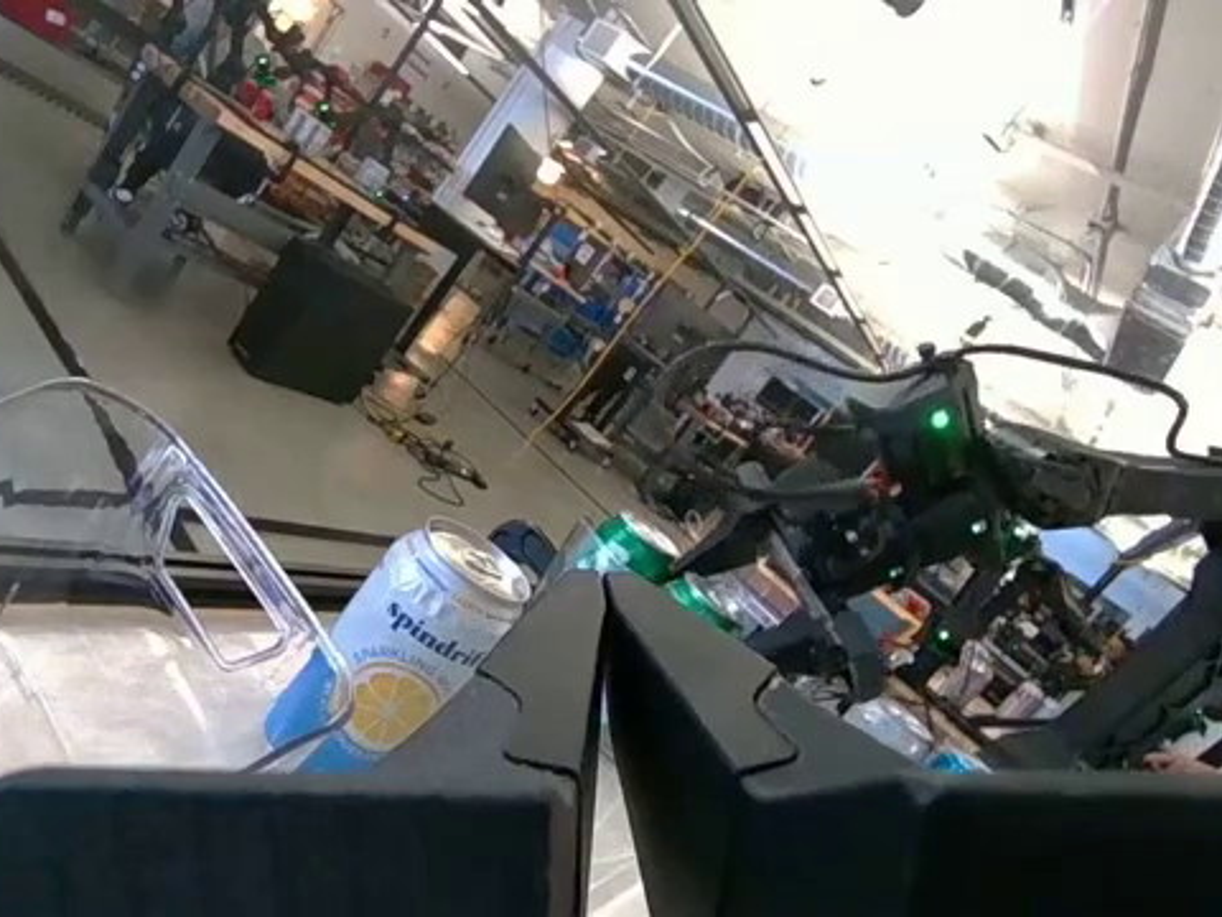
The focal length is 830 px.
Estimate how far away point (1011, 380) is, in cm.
408.5
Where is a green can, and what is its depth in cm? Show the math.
Position in the image: (637, 548)
Opposite edges: (600, 530), (670, 566)
Span in pixels = √((670 - 600)² + (566 - 530)²) = 79 px
Physical span ≈ 5.7 cm
Distance from the camera = focal length × physical span / span in pixels = 830 × 5.7 / 79 = 59.9 cm
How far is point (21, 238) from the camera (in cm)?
321.5
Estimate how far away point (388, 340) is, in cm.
377.1
